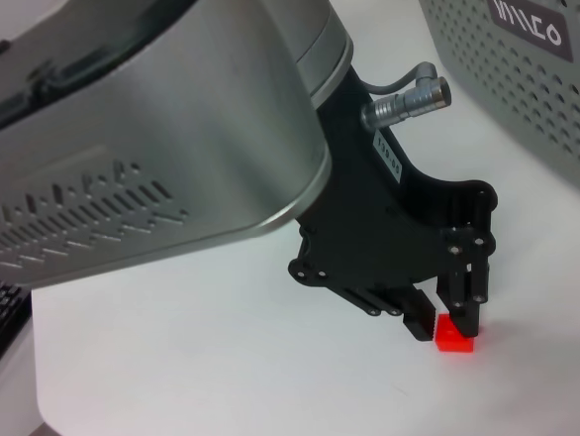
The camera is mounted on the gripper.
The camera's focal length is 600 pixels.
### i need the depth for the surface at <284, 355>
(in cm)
The surface at <284, 355> appears at a camera distance of 32.3 cm.

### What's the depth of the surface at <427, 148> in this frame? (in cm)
In this image, the depth of the surface at <427, 148> is roughly 37.2 cm.

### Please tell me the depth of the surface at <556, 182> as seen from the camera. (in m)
The estimated depth of the surface at <556, 182> from the camera is 0.313 m.

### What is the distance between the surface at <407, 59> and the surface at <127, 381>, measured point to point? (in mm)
Straight-line distance, the surface at <407, 59> to the surface at <127, 381>: 291 mm.

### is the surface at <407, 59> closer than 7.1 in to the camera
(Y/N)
N.

